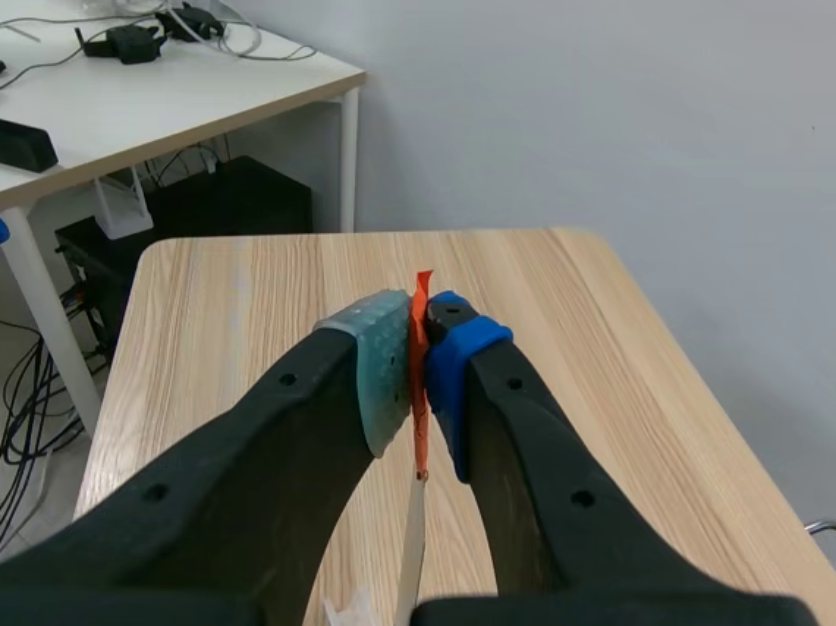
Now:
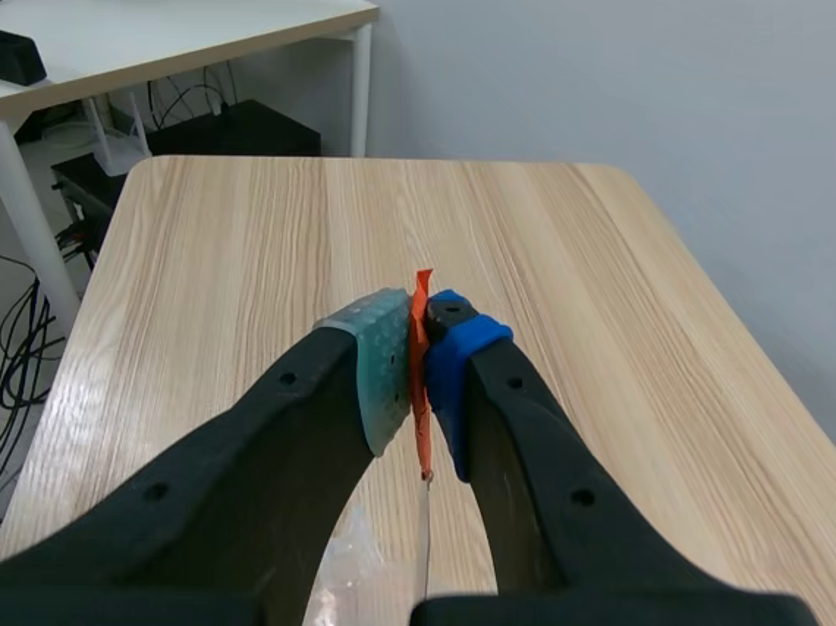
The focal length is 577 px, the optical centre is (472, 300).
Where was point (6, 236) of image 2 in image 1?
[4, 288]
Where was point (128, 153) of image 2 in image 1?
[128, 216]
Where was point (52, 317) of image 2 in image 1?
[55, 374]
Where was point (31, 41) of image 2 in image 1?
[45, 133]
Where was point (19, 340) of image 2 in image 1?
[24, 398]
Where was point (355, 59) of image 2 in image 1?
[343, 122]
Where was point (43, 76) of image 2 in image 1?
[54, 163]
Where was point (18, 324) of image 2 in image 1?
[23, 382]
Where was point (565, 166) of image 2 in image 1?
[542, 231]
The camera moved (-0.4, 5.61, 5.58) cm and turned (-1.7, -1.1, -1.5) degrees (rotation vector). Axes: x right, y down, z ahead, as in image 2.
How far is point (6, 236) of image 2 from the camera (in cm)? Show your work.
Match in image 1: (4, 288)
Lens distortion: too large to triangulate
Estimated depth ≈ 144.4 cm
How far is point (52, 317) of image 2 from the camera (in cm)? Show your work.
Match in image 1: (55, 374)
Lens distortion: too large to triangulate
Estimated depth ≈ 103.7 cm
